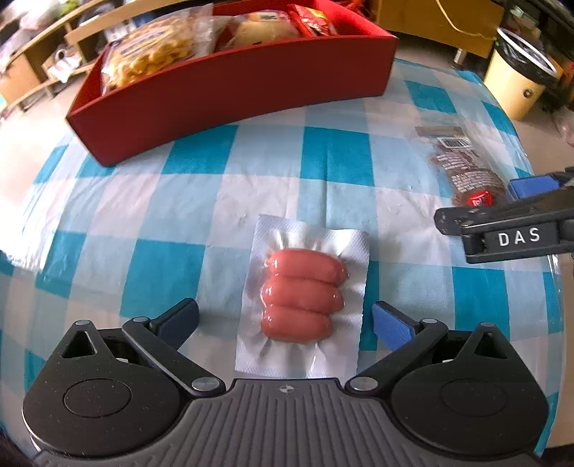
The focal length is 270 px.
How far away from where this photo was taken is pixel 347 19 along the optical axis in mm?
212

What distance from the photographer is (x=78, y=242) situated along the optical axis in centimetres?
16.9

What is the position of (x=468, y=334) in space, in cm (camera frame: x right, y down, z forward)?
(6.8, 3.4, 7.9)

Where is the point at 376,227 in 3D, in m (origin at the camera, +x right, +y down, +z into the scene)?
(0.059, -0.010, 0.170)

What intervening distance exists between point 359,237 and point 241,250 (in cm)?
7.3

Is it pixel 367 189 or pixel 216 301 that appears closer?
pixel 216 301

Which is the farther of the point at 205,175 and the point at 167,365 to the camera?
the point at 205,175

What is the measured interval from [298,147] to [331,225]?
7.0 cm

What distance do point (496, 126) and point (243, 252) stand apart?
311 millimetres

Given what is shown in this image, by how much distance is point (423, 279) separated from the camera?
15.6 cm

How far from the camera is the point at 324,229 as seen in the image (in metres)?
0.166

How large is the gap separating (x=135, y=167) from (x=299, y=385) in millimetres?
213

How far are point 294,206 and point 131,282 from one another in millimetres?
121

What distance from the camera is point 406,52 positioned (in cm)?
75.4

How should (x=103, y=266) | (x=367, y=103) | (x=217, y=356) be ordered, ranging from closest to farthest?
1. (x=217, y=356)
2. (x=103, y=266)
3. (x=367, y=103)

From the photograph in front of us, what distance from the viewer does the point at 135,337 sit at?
8.0 centimetres

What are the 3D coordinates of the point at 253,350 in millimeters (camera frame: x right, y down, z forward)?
(-18, 60, 141)

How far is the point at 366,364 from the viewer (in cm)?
13.8

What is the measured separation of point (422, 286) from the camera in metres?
0.154

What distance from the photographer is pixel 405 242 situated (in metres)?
0.166

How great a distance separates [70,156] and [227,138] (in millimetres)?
191

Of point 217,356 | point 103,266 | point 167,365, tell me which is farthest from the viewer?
point 103,266

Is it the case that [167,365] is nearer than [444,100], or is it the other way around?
[167,365]
